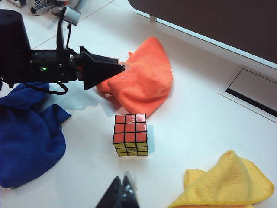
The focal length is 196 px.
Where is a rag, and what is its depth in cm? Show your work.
Location: (142, 82)
Endpoints: (124, 62), (165, 100)
Size in pixels = sqrt((165 - 124)^2 + (100 - 62)^2) = 56 px
True size: about 13.3 cm
Distance from the camera = focal length * true size / size in pixels = 196 * 13.3 / 56 = 46.6 cm
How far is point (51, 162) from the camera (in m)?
0.36
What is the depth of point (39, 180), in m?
0.36
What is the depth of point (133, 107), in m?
0.43
